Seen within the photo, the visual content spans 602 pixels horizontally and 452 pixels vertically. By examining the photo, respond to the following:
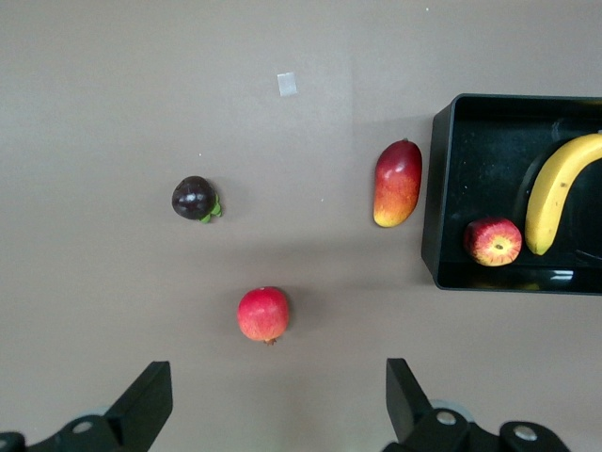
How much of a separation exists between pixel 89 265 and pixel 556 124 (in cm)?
74.1

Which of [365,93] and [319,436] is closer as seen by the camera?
[365,93]

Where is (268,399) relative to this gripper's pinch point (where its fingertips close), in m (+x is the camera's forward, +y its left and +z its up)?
(0.457, 0.050, -0.228)

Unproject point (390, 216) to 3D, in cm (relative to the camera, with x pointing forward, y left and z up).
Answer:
(50.7, -12.1, 1.9)

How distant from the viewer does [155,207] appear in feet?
1.839

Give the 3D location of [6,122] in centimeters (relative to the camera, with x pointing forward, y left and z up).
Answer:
(54.2, 44.7, 16.1)

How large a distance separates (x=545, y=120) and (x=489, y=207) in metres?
0.144

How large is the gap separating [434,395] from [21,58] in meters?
0.822

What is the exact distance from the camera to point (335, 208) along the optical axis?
551 mm

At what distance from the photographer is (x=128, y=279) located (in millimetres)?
586

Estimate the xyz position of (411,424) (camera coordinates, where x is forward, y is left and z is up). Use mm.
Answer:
(114, -34, -61)

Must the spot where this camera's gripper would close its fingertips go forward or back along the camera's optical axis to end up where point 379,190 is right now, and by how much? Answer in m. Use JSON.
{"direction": "forward", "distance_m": 0.339}

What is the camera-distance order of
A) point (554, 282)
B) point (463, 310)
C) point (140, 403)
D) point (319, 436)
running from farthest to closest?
point (319, 436) → point (463, 310) → point (554, 282) → point (140, 403)

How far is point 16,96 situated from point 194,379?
0.516m

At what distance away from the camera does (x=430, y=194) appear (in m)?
0.515

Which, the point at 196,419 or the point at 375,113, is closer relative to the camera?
the point at 375,113

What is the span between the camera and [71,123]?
1.770ft

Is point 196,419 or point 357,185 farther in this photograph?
point 196,419

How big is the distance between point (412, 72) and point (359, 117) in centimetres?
9.5

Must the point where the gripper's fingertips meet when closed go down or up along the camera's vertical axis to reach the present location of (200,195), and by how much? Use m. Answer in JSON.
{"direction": "up", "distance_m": 0.110}

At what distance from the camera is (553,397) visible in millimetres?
602

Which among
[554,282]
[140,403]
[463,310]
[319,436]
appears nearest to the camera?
[140,403]

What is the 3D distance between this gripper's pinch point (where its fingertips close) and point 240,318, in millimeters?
380

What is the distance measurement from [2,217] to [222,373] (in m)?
0.430

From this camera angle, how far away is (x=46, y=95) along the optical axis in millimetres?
532

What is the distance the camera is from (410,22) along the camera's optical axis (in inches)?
19.58

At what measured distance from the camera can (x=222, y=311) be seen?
59.1 cm
